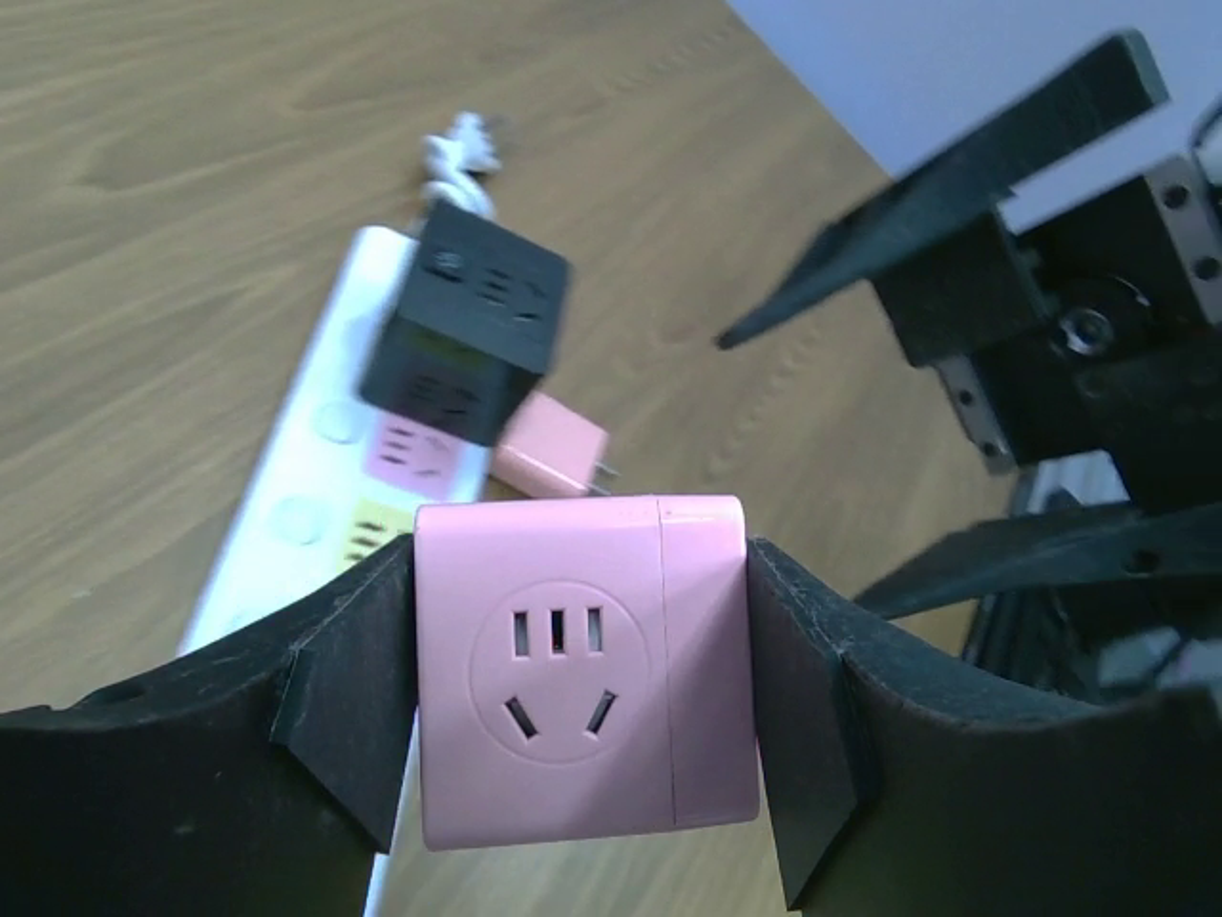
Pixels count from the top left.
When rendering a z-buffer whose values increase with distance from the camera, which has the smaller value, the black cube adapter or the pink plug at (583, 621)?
the pink plug
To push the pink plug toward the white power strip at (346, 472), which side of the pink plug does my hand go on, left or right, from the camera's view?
right
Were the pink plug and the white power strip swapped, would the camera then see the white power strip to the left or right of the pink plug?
right
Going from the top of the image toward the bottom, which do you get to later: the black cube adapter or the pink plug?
the pink plug
